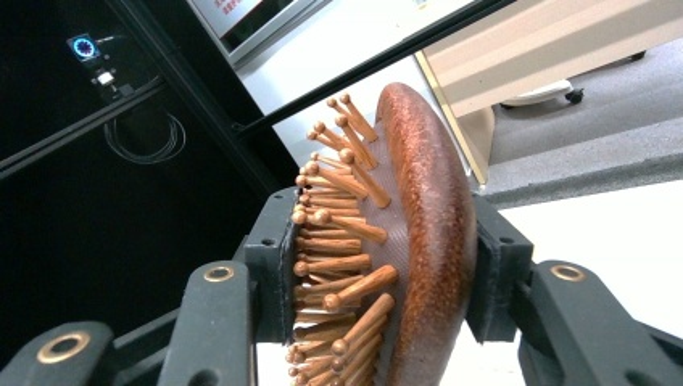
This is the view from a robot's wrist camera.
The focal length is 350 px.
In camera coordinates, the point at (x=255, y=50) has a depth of 1.42 m.
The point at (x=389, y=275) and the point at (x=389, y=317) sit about 0.01 m from each other.
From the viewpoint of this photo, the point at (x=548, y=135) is 1.45 m away.
